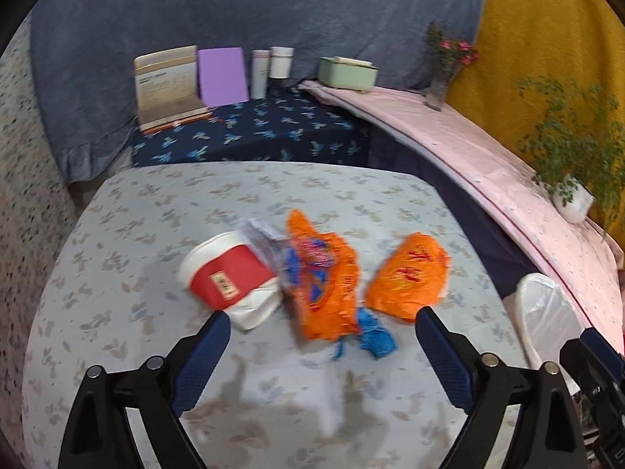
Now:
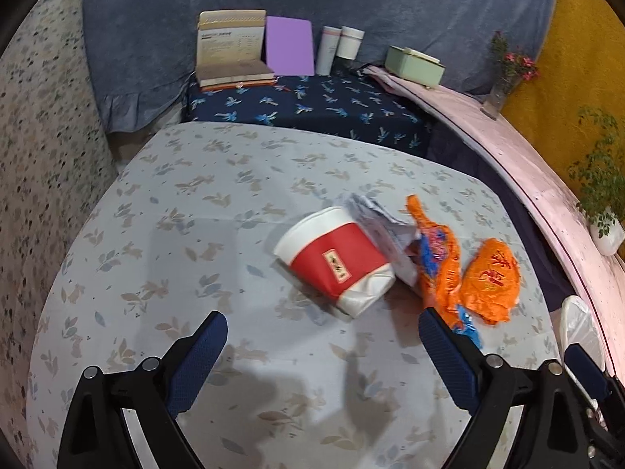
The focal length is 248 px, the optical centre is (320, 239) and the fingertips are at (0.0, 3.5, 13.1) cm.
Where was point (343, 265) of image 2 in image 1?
[231, 284]
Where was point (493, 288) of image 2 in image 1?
[407, 285]
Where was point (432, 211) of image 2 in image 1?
[343, 218]
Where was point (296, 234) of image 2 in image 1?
[190, 262]
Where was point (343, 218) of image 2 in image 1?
[232, 242]
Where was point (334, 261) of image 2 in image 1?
[222, 281]
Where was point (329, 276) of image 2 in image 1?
[217, 294]
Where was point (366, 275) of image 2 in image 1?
[252, 291]
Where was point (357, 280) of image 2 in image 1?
[244, 295]
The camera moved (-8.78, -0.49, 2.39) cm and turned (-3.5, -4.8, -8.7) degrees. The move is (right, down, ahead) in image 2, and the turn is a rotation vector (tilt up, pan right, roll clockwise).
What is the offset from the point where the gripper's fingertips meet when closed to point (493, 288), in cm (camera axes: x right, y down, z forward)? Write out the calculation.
In image 1: (407, 285)
Lens distortion: too large to triangulate
Estimated depth ≈ 23.0 cm
Right of the camera ≈ 19.8 cm
Down from the camera ≈ 5.6 cm
From the fingertips = (right, down, depth) - fingertips = (19.8, 5.6, 23.0) - (0.0, 3.5, 13.1) = (19.8, 2.1, 9.9) cm
If I closed now, would that point be between the fingertips? no
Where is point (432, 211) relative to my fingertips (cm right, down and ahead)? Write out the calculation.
In image 1: (343, 218)
Lens distortion: too large to triangulate
Estimated depth ≈ 32.3 cm
Right of the camera ≈ 15.7 cm
Down from the camera ≈ -4.0 cm
From the fingertips = (right, down, depth) - fingertips = (15.7, -4.0, 32.3) - (0.0, 3.5, 13.1) = (15.7, -7.5, 19.2) cm
If I closed now, would that point be between the fingertips? no
